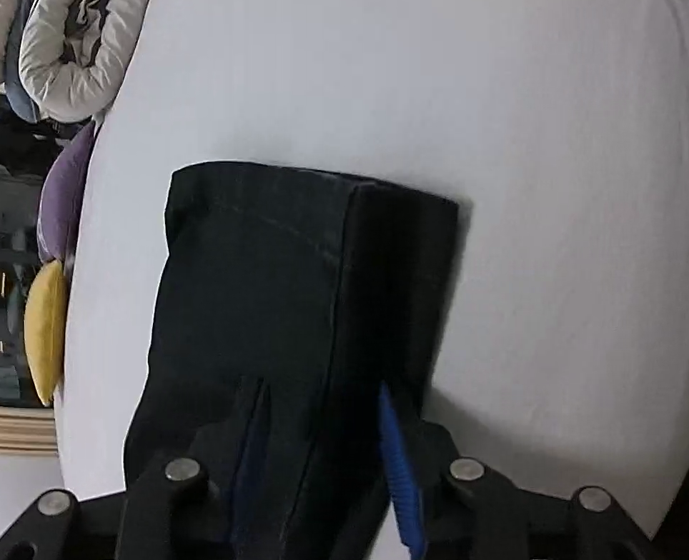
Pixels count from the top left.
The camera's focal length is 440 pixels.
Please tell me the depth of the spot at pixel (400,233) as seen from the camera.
around 4.9 inches

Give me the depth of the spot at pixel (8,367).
around 90.9 inches

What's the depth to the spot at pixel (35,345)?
around 38.2 inches

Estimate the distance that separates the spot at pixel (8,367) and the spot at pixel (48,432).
around 29.4 inches

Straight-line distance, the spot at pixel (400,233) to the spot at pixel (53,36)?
around 38.5 inches

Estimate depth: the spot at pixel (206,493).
around 2.9 inches

